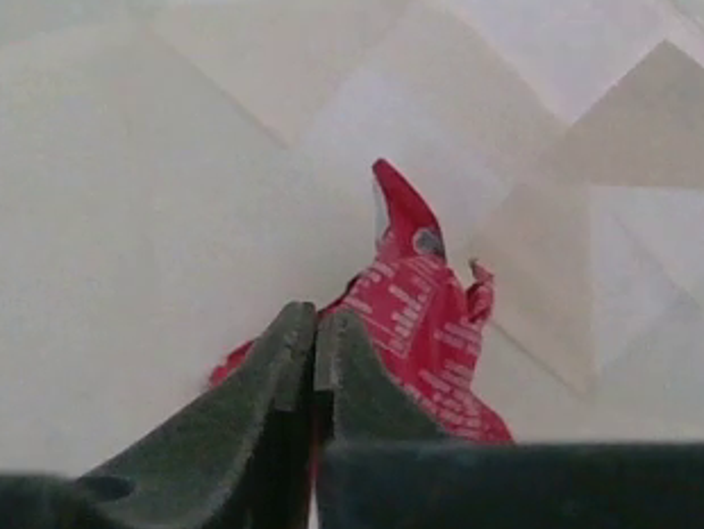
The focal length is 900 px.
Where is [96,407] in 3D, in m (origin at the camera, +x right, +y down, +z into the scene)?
(-0.061, 0.034, 0.215)

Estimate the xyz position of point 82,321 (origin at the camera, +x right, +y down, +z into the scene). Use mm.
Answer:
(-68, 14, 225)

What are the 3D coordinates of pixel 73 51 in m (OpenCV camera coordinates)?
(-0.086, -0.066, 0.273)

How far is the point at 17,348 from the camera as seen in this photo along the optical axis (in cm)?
21.2

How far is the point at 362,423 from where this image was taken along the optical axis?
0.304ft

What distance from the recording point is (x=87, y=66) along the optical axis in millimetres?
273

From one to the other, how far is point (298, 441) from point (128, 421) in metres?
0.134

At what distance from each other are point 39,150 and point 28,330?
0.057m

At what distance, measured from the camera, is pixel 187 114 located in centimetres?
28.4

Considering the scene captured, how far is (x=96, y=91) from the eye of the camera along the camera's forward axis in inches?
10.61

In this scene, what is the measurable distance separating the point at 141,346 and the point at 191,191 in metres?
0.057

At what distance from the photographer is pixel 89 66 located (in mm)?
273

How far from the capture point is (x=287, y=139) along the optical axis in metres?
0.302

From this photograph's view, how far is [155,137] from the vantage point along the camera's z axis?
0.272 m

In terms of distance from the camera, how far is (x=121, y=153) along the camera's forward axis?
26.1cm
